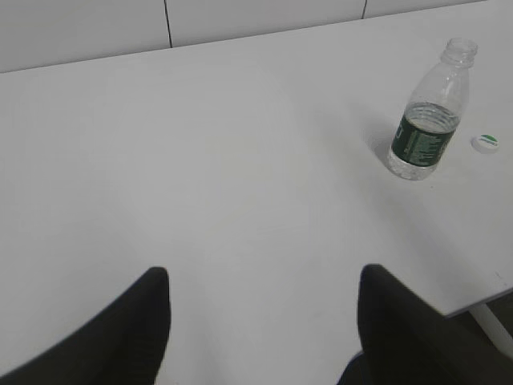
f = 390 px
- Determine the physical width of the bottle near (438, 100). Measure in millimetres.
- About 57 millimetres across.
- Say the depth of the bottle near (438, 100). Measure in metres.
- About 0.423 metres.
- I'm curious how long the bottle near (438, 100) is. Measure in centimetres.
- It's 16.8 centimetres long.
